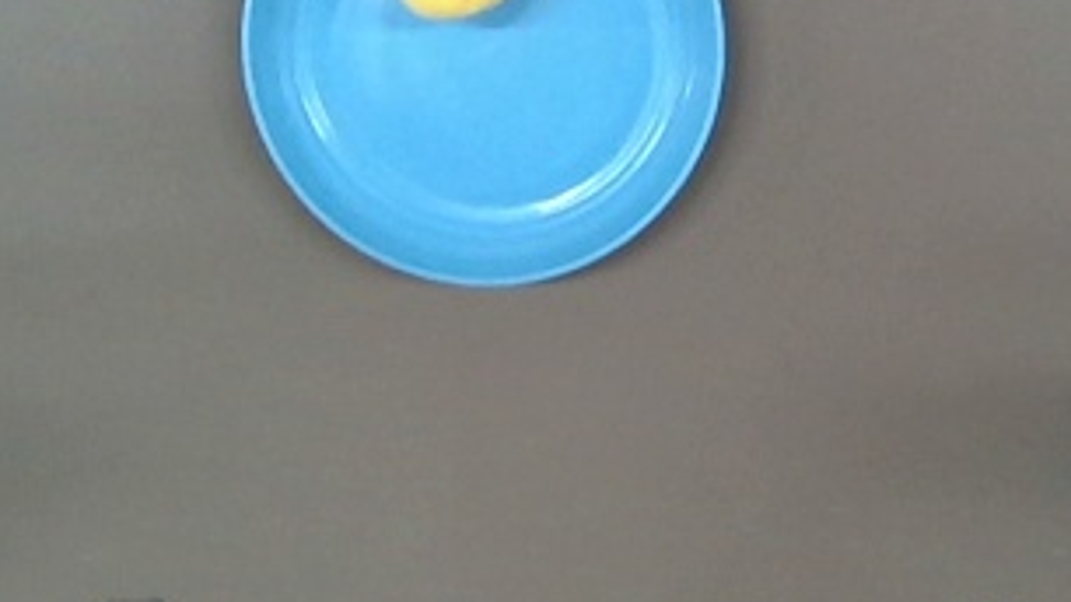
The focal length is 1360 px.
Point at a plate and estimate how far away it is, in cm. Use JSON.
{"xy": [502, 145], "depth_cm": 58.1}
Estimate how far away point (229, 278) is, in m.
0.599
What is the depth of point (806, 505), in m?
0.610
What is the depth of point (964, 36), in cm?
58.3
